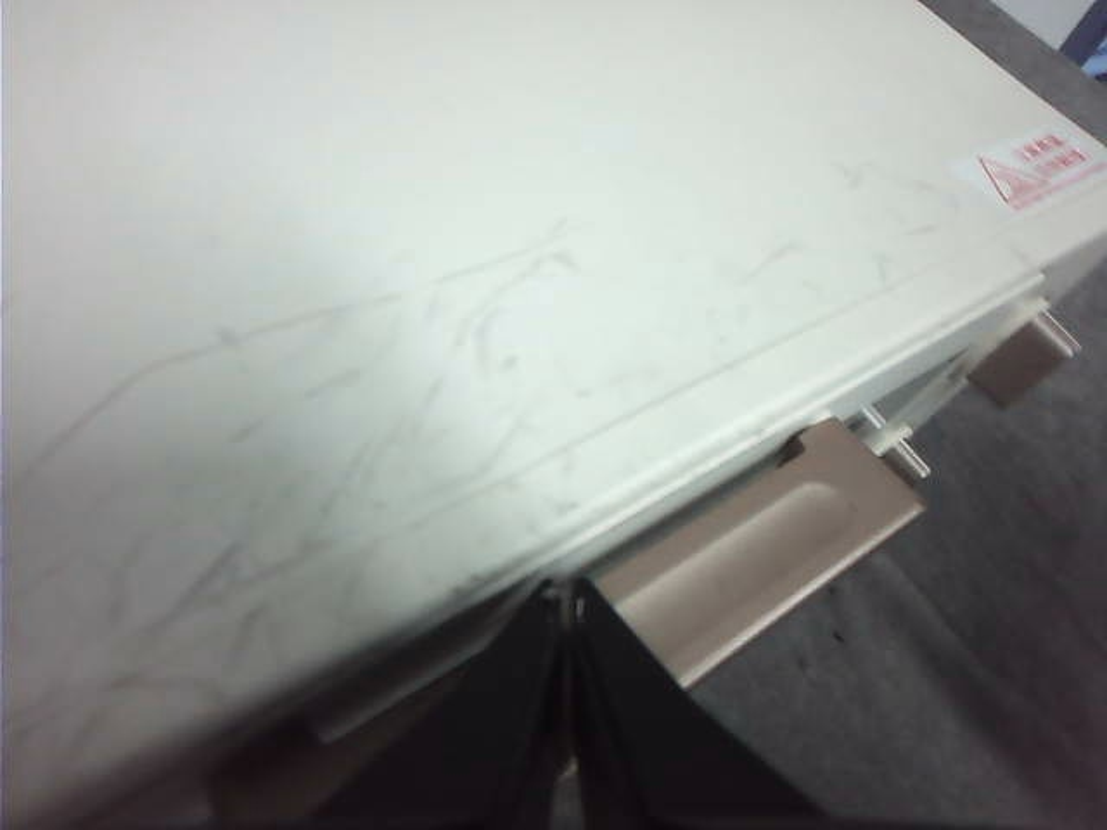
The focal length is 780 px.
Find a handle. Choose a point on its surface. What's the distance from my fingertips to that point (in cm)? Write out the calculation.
Where the fingertips would meet: at (566, 574), depth: about 13.3 cm
Handle: at (770, 552), depth: about 14.2 cm
Forward = object depth - fingertip depth = 14.2 - 13.3 = 0.9 cm
Right of the fingertips: about 3.7 cm
Down from the fingertips: about -0.2 cm
Straight-line distance = sqrt(forward^2 + right^2 + down^2) = sqrt(0.9^2 + 3.7^2 + (-0.2)^2) = 3.8 cm
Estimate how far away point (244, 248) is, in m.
0.136
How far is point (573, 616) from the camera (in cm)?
10.4
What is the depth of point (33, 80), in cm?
14.6
